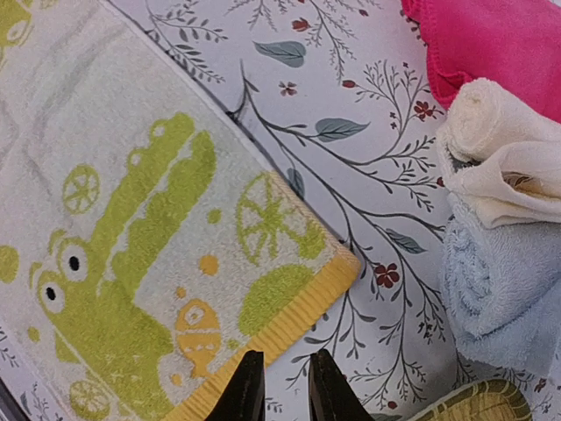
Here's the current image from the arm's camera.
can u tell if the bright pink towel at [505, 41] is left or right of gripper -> right
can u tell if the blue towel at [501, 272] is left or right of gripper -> right
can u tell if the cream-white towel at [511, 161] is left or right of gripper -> right
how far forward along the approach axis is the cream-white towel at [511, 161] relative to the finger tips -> 0.041 metres
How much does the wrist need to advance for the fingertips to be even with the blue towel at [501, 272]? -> 0.023 metres
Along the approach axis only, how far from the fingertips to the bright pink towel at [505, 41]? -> 0.098 metres
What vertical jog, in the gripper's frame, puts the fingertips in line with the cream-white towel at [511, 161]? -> up 0.062 metres
